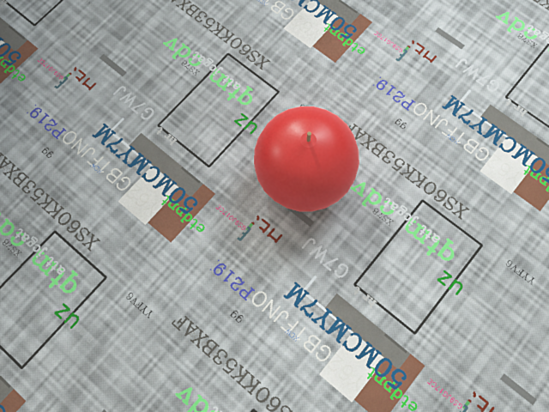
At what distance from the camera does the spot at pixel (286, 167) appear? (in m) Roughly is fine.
0.38

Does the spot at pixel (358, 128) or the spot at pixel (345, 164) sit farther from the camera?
spot at pixel (358, 128)

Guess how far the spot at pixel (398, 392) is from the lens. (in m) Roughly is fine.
0.40

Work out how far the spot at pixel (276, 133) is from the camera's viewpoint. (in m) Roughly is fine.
0.39

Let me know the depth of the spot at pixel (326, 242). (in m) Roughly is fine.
0.43

